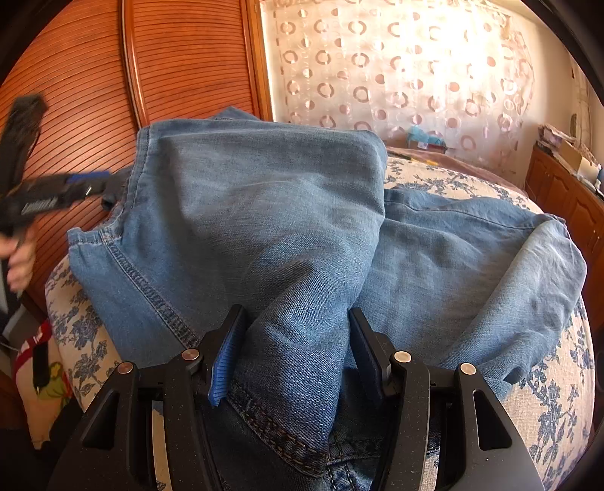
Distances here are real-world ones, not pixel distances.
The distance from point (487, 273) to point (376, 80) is 194.6 centimetres.
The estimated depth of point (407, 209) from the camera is 20.3 centimetres.
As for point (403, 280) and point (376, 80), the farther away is point (376, 80).
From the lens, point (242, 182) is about 18.1 centimetres away.
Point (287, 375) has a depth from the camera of 7.6 centimetres.
